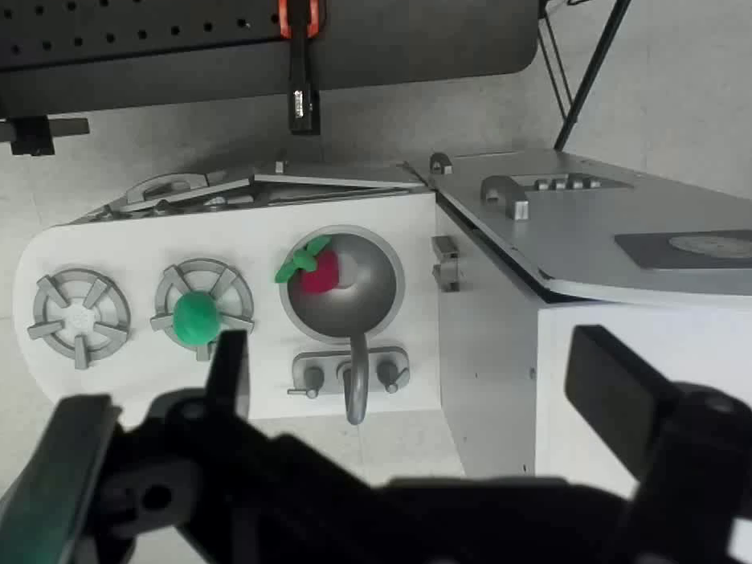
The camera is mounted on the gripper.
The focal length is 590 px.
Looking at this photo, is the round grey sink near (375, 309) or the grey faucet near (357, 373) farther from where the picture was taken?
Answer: the round grey sink
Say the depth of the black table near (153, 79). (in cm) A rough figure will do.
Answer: about 54 cm
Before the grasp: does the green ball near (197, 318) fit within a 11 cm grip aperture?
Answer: yes
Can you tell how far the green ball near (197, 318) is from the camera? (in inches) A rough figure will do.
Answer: about 28 in
